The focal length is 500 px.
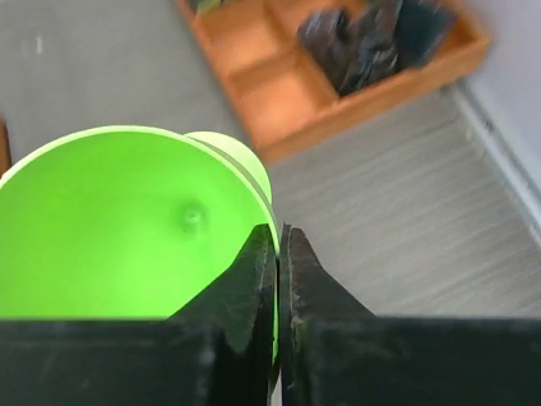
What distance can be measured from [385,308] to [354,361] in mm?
437

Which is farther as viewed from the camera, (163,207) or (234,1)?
(234,1)

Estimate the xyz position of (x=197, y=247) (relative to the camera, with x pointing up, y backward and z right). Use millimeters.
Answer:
(-16, -184, -27)

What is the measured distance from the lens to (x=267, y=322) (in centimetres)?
8.3

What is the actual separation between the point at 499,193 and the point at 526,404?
0.50 meters

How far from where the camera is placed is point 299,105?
0.53 m

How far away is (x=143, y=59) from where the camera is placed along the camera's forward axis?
577mm

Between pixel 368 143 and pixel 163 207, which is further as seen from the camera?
pixel 368 143

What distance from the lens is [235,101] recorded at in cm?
48.9

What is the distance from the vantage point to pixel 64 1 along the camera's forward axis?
2.042 feet

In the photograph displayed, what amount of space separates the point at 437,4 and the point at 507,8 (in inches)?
2.86

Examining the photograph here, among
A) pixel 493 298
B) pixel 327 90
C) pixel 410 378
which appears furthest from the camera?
pixel 327 90

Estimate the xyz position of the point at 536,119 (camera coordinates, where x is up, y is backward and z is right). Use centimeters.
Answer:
(8.3, -48.7, 26.6)

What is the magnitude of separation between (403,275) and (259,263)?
374 mm

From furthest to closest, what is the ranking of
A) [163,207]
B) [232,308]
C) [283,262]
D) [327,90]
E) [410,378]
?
1. [327,90]
2. [163,207]
3. [283,262]
4. [232,308]
5. [410,378]

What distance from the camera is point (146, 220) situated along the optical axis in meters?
0.17

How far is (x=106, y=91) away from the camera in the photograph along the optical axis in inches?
22.25

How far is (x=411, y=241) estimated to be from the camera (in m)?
0.47

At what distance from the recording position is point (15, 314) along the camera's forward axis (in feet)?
0.45

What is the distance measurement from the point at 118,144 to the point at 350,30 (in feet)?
1.30

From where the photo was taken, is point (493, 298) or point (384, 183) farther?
point (384, 183)

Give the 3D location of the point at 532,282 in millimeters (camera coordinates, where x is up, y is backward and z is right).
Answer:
(-72, -447, 237)

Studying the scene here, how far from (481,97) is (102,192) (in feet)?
1.58
